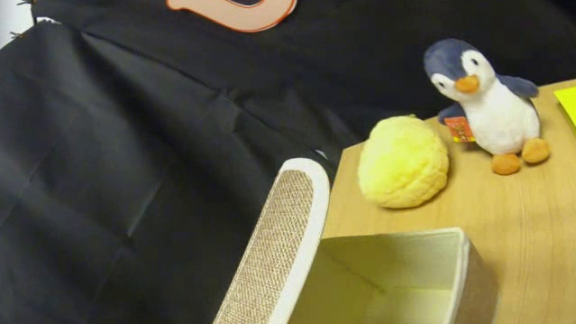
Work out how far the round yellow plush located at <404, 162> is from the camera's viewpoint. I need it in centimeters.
41.8 cm

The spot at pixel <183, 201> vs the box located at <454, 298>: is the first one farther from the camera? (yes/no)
yes

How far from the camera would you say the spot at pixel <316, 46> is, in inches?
27.6 in

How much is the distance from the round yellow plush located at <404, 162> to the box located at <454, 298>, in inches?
10.9 in

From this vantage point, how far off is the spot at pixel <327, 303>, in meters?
0.320 m

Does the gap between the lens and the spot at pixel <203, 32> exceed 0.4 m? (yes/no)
yes

